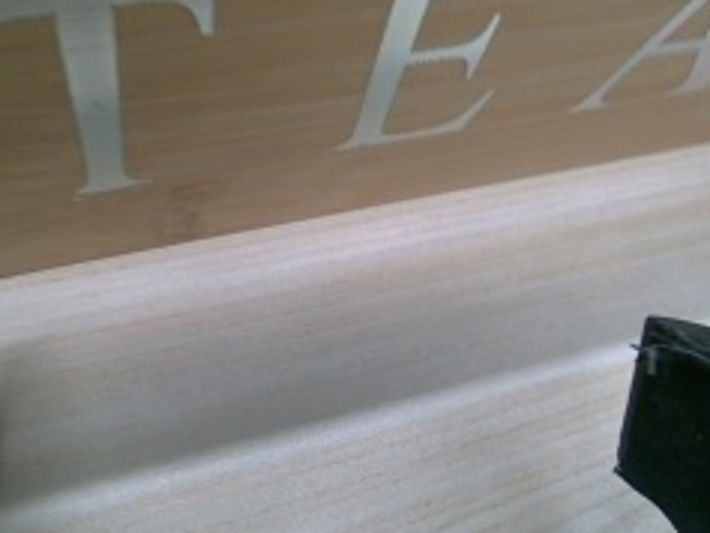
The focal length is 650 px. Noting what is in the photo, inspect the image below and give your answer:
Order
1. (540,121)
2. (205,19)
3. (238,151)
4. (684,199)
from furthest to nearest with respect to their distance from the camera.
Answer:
(684,199), (540,121), (238,151), (205,19)

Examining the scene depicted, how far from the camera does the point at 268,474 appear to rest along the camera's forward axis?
3.80 inches

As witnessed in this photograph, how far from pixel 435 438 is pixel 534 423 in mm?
18

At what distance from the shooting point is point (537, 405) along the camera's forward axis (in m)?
0.114

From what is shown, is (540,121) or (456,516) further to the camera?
(540,121)

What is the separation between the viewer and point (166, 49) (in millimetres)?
82

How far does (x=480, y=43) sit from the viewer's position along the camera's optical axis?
0.344 ft

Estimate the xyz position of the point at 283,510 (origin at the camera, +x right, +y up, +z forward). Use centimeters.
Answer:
(-1.1, -3.6, 9.4)

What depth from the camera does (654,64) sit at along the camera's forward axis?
0.128 metres

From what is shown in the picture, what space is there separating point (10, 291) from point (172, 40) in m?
0.053

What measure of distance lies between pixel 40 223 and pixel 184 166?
0.025 metres

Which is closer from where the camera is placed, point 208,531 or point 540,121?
point 208,531

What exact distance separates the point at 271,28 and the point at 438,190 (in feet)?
0.189

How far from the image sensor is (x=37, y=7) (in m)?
0.070

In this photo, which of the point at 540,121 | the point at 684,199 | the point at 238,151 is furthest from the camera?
the point at 684,199

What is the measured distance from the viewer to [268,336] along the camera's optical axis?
4.33 inches

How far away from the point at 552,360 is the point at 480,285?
0.018m

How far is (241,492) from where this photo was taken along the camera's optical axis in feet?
0.308

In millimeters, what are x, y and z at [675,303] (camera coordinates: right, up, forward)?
(60, -7, 134)

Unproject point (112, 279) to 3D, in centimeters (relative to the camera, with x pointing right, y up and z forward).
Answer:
(-4.2, -0.2, 10.9)

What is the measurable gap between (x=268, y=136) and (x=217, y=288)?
29 millimetres

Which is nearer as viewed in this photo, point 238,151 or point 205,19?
point 205,19

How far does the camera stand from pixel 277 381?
4.16 inches
